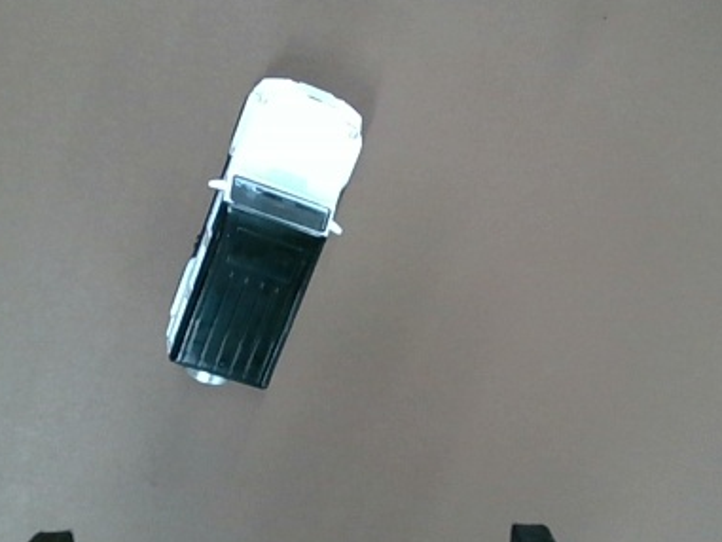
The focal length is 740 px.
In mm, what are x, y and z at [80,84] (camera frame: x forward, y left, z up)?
(305, 118, 79)

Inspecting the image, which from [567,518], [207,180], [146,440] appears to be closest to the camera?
[207,180]

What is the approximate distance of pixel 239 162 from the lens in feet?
0.974

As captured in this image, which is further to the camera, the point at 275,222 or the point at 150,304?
the point at 150,304

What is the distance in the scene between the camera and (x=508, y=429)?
1.275 ft

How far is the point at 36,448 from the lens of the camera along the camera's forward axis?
1.154 ft

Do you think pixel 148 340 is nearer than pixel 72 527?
Yes

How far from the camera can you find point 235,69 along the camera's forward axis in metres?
0.313

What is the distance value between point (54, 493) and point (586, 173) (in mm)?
304

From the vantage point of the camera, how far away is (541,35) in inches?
12.89

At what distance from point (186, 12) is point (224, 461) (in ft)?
0.703

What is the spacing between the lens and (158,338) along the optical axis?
34.4 centimetres

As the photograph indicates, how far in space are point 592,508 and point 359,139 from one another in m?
0.250

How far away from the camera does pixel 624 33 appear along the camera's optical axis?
33.3 centimetres

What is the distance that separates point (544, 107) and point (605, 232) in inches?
2.78

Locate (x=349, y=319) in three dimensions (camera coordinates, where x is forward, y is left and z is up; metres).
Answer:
(0.356, 0.006, -0.023)

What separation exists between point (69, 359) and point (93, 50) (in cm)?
14.1

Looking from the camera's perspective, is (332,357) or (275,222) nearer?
(275,222)

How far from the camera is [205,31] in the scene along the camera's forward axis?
306mm

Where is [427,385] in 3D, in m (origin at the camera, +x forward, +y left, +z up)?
(0.373, -0.033, -0.058)

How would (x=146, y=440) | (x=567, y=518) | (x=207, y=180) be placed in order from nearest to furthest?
(x=207, y=180)
(x=146, y=440)
(x=567, y=518)

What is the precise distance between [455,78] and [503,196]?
0.060 m

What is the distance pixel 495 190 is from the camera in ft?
1.138
